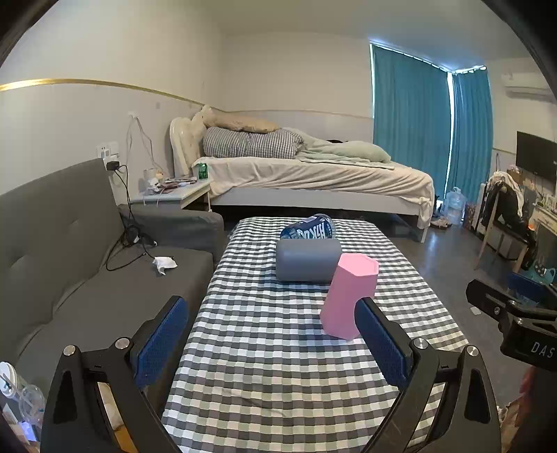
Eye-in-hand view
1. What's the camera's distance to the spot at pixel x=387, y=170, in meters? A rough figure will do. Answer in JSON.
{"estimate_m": 1.4}
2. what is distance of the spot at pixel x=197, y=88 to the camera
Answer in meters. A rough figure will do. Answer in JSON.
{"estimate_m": 1.7}
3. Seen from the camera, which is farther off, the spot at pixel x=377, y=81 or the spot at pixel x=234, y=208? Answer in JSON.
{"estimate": "spot at pixel x=377, y=81"}
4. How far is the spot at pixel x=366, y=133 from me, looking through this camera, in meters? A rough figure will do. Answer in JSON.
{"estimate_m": 2.6}
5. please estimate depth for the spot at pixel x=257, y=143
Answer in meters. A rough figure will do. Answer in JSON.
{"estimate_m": 1.6}
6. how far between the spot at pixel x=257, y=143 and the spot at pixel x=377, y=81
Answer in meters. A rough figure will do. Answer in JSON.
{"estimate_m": 2.4}
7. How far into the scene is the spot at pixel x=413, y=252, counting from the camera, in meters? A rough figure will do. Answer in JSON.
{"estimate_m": 1.4}
